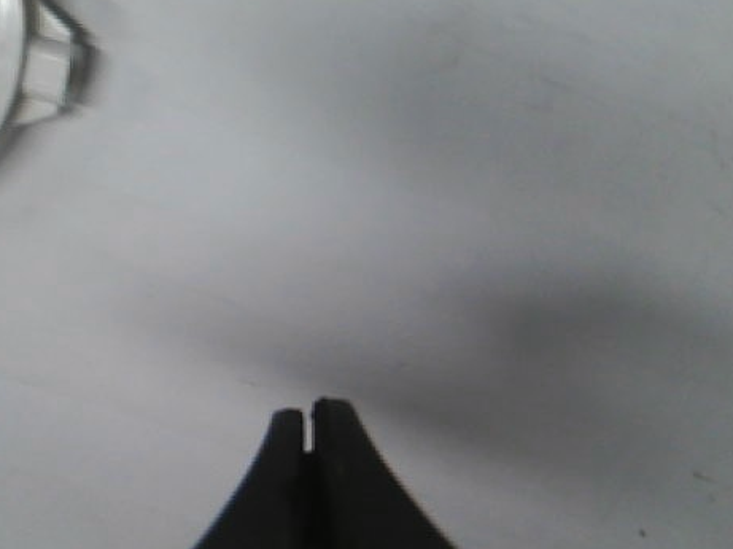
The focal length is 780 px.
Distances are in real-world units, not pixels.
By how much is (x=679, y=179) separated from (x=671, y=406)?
7.5cm

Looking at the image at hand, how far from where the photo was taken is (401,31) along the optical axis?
0.225 meters

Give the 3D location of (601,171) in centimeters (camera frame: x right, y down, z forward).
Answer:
(7.0, -3.1, 24.2)

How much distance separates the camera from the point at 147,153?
22.9cm

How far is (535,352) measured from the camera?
257mm

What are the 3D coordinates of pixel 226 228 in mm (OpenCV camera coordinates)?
(-43, -14, 237)

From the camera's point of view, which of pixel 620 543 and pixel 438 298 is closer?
pixel 438 298

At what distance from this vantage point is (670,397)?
0.265m

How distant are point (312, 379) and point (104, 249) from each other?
7.8 cm

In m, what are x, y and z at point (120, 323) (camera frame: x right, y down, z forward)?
(-0.078, 0.016, 0.243)

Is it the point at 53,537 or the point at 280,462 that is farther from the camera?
the point at 53,537

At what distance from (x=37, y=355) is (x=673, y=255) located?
0.662 ft

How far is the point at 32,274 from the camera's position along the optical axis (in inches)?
9.34

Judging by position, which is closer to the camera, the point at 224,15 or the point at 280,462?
the point at 280,462

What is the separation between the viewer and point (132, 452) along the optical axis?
0.256m

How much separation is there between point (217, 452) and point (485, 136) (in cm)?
13.3

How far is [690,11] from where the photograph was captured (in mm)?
230

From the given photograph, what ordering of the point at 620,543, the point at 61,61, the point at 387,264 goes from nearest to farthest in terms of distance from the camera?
the point at 61,61 < the point at 387,264 < the point at 620,543

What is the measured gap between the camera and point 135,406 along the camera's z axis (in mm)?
252

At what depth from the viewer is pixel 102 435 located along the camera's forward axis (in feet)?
0.832

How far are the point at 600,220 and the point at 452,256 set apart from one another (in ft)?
0.151

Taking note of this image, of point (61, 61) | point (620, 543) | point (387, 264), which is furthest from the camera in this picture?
point (620, 543)

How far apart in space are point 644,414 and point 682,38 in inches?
4.65
